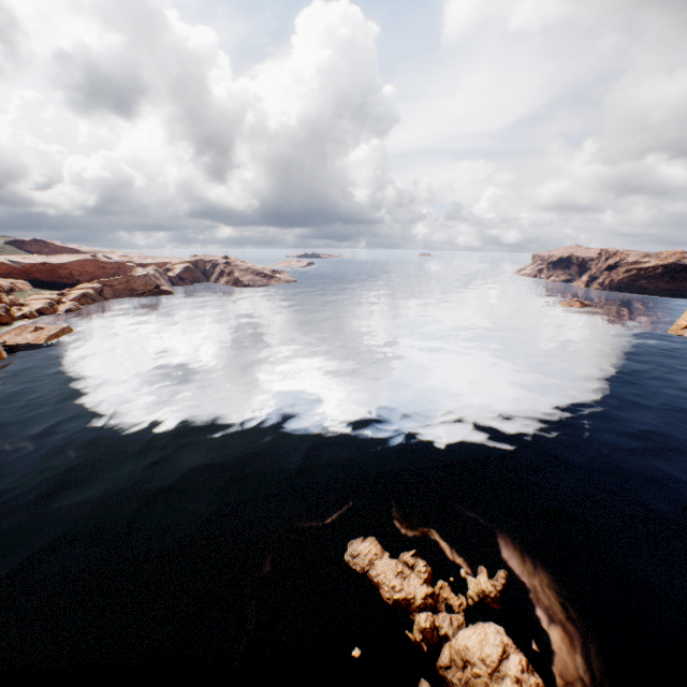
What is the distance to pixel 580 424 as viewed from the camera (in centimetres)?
3806

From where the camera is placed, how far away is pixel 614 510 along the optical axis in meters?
26.1

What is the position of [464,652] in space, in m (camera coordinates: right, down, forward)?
(5.55, 14.17, 15.77)

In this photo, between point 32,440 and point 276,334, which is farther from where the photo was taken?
point 276,334

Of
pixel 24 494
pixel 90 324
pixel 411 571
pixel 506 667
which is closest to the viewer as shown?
pixel 506 667

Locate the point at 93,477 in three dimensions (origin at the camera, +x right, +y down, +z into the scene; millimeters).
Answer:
(-21309, 11410, 29328)

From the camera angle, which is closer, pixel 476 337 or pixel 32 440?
pixel 32 440

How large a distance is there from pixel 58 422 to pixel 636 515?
179 feet

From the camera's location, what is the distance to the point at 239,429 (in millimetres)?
36531

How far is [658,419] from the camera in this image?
39281 mm

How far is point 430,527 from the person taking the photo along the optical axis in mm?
24500

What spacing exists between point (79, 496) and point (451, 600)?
28.1m

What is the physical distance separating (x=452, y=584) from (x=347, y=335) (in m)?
53.4

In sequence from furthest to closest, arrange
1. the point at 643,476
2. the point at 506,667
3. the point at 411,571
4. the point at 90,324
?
the point at 90,324, the point at 643,476, the point at 411,571, the point at 506,667

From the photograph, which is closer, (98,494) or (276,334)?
(98,494)

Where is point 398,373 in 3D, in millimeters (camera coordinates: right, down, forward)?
(8354, 4461, 51906)

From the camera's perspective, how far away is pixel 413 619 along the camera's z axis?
18.6 meters

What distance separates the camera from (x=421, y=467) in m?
30.8

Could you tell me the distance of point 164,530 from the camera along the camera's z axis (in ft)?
78.9

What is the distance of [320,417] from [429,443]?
1240 centimetres

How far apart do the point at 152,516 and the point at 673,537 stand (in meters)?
37.0

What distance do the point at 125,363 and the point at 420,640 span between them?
55427 mm

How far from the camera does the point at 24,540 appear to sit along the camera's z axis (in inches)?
915
